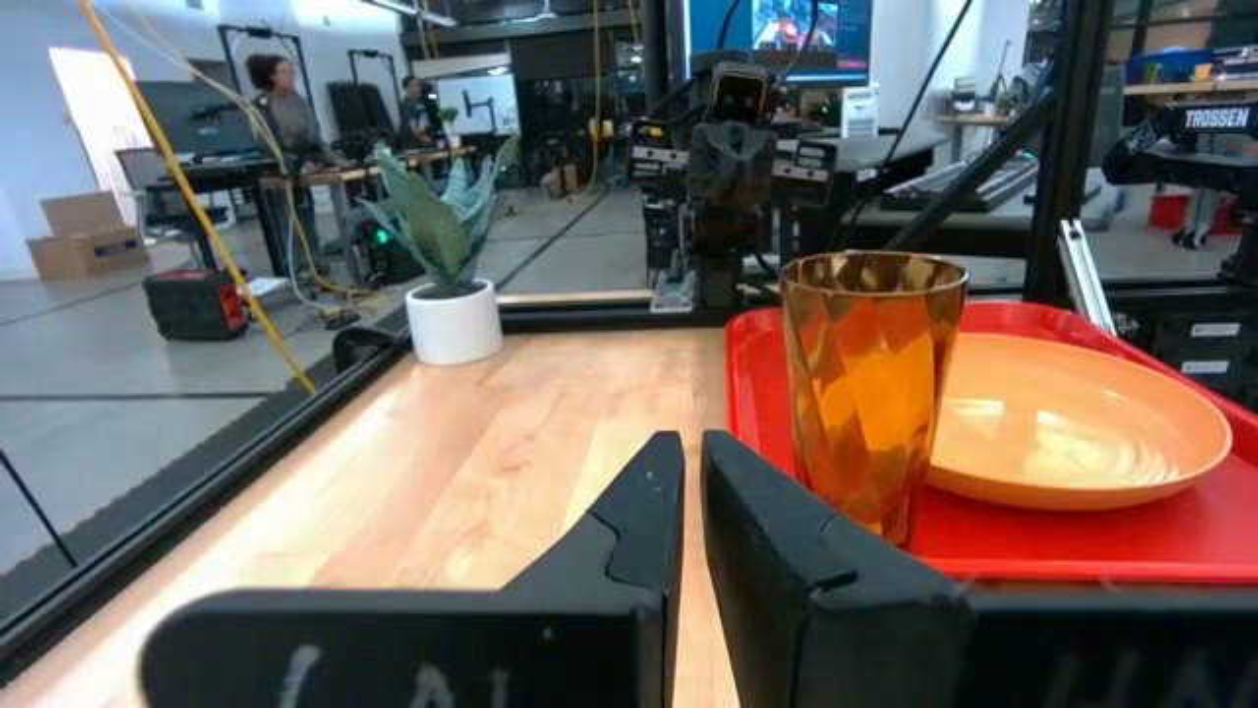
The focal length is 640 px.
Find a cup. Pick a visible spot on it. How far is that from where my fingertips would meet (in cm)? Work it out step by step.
Where the fingertips would meet: at (693, 471), depth ≈ 11.0 cm
Cup: at (871, 301), depth ≈ 28.8 cm
Forward = object depth − fingertip depth = 28.8 − 11.0 = 17.8 cm
Right of the fingertips ≈ 9.8 cm
Down from the fingertips ≈ -4.6 cm
Straight-line distance = √(forward² + right² + down²) = √(17.8² + 9.8² + (-4.6)²) = 20.8 cm
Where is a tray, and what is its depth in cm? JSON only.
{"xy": [1182, 539], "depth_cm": 35.0}
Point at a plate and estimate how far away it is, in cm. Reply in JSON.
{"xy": [1076, 433], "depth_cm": 44.6}
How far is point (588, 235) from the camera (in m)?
5.278
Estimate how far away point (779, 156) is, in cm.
55.5
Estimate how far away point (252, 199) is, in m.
4.242
